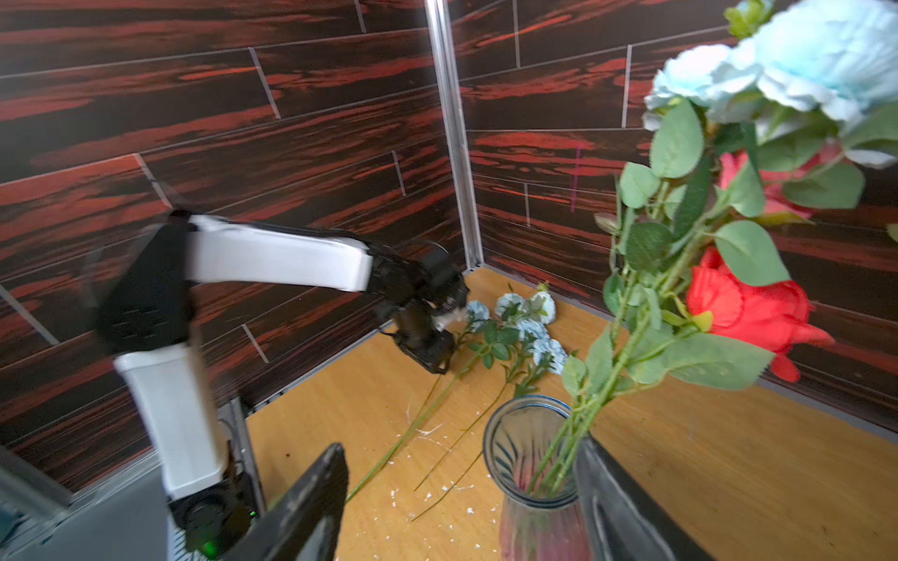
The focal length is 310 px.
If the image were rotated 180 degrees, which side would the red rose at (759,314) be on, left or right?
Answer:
left
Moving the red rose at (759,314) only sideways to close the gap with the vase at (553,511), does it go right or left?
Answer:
left
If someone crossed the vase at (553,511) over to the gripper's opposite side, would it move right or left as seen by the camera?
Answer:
left
